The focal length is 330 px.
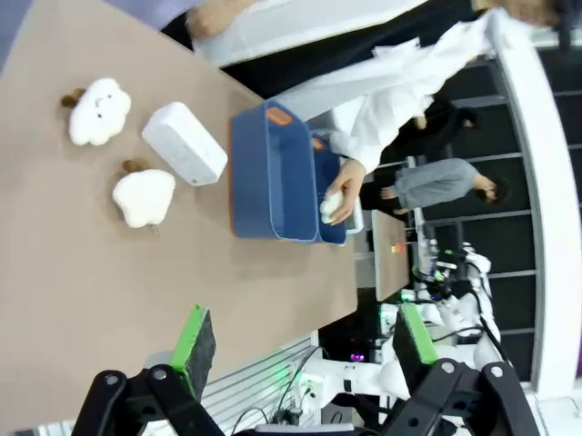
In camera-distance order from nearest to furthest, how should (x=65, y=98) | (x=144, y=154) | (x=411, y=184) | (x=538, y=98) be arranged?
(x=65, y=98)
(x=144, y=154)
(x=411, y=184)
(x=538, y=98)

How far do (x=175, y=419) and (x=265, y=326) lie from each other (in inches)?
24.28

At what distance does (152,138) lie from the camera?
442mm

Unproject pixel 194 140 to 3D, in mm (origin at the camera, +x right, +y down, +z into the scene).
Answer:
(-137, -117, 445)

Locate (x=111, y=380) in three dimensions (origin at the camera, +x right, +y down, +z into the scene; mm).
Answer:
(-59, 52, 88)

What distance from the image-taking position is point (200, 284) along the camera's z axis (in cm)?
52.4

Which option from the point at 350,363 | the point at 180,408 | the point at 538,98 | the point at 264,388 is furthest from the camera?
the point at 538,98

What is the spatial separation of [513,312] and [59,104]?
14.886 ft

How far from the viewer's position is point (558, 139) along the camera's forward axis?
305.8cm

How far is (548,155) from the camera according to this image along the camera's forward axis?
3138 mm

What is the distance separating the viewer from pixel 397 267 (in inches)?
99.23

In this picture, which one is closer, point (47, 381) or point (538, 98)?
point (47, 381)

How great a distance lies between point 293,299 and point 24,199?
2.054 ft

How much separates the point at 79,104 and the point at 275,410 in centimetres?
94.6

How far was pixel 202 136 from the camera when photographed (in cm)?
46.0

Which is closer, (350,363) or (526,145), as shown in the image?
(350,363)

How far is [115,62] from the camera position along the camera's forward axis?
39.6 centimetres

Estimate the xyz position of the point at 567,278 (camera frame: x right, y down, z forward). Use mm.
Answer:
(3336, 668, 2917)

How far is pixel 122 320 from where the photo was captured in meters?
0.38

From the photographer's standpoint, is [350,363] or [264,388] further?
[350,363]

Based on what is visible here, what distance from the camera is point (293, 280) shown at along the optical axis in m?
0.80

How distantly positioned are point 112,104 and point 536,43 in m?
5.17

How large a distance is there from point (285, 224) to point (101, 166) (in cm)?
46.2
